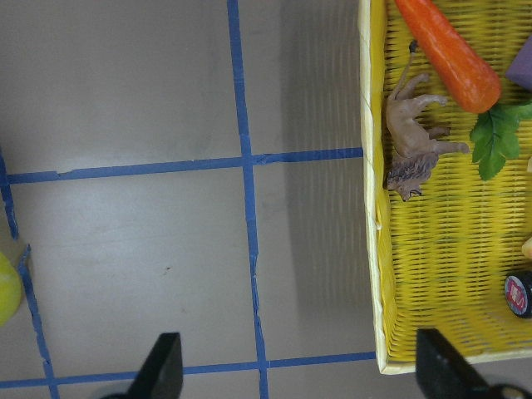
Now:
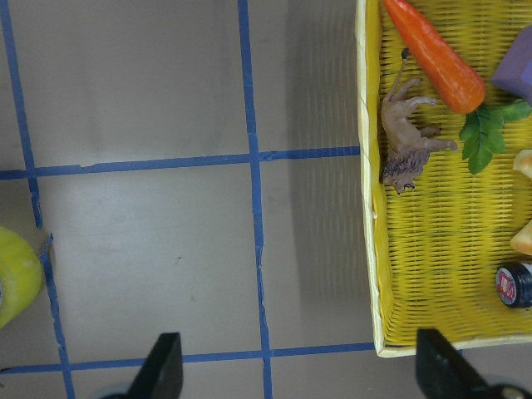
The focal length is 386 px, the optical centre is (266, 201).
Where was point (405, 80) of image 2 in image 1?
[412, 75]
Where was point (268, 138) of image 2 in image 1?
[262, 140]
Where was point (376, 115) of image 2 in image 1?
[380, 115]
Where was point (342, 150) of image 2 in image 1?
[342, 151]
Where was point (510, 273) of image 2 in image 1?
[521, 282]
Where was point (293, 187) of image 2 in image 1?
[290, 192]
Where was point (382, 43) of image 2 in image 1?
[388, 34]
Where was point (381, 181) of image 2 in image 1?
[385, 186]
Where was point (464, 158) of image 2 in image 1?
[474, 160]
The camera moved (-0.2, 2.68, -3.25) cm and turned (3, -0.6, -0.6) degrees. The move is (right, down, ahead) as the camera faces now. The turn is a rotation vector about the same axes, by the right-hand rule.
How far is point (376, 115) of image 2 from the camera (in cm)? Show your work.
Same point in image 1: (380, 115)
Lens distortion: small
Corrected for the turn = (380, 115) rotated by (-3, 0.6, 0.6) degrees = (384, 137)
Disparity in y = 137 − 115 = 22 px
Pixels from centre = 137 − 201 = -64 px
Depth = (focal length × move down − pixels from centre × move ahead) ÷ disparity = (386 × 2.68 − (-64) × (-3.25)) ÷ 22 = (1034.48 − 208) ÷ 22 = 826.48 ÷ 22 = 37.6 cm
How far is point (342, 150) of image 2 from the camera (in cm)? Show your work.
Same point in image 1: (342, 151)
Lens distortion: small
Corrected for the turn = (342, 151) rotated by (-3, 0.6, 0.6) degrees = (346, 172)
Disparity in y = 172 − 150 = 22 px
Pixels from centre = 172 − 201 = -29 px
Depth = (focal length × move down − pixels from centre × move ahead) ÷ disparity = (386 × 2.68 − (-29) × (-3.25)) ÷ 22 = (1034.48 − 94.25) ÷ 22 = 940.23 ÷ 22 = 42.7 cm
